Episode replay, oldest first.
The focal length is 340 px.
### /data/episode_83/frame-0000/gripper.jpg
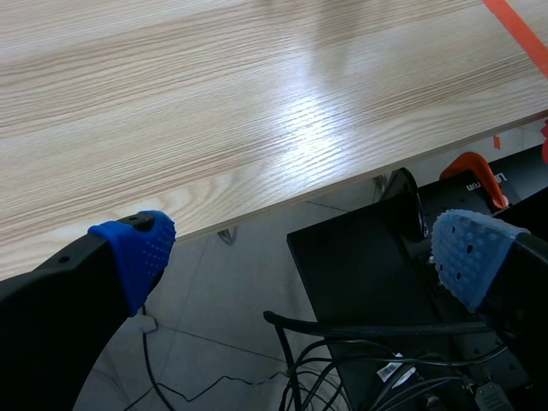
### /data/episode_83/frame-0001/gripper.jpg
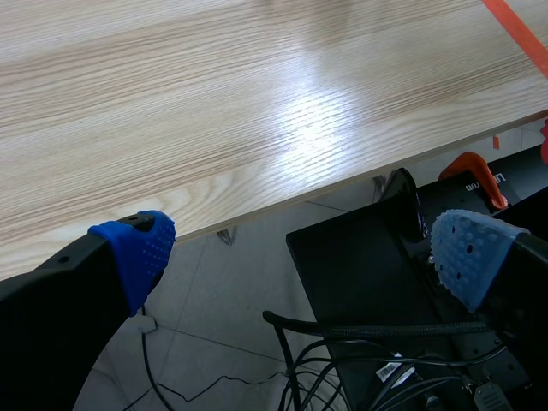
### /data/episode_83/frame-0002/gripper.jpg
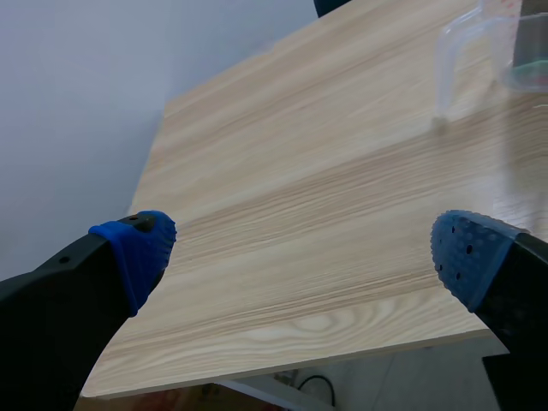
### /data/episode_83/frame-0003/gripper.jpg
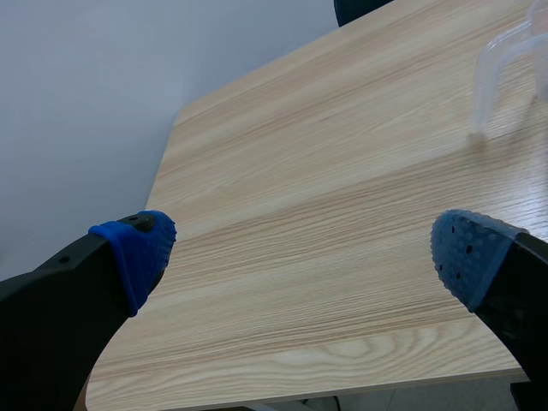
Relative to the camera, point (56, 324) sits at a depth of 2.7 inches.
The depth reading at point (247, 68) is 32.7 inches.
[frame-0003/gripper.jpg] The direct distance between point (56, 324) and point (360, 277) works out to 10.1 inches.
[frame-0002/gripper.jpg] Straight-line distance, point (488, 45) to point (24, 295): 17.8 inches.
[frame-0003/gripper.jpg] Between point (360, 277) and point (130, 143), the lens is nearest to point (360, 277).
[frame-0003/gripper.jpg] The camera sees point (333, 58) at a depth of 21.3 inches.
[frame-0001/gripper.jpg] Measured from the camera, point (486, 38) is 11.5 inches away.
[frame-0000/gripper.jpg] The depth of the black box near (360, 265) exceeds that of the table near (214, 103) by 7.2 inches.
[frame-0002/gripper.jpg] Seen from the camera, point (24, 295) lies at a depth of 2.5 inches.
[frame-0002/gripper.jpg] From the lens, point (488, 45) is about 14.2 inches away.
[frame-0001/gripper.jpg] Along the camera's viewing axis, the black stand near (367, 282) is 17.3 inches out.
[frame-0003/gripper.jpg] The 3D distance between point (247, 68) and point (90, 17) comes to 14.2 inches.
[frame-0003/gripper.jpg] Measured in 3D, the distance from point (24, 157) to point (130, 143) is 7.0 inches.
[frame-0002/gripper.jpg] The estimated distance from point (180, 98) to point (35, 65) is 9.7 inches.
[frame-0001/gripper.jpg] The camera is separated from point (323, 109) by 10.4 inches.
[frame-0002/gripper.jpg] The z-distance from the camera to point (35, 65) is 22.0 inches.
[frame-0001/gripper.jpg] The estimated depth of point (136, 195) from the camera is 9.4 inches.
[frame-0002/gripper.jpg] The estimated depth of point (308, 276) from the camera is 12.1 inches.
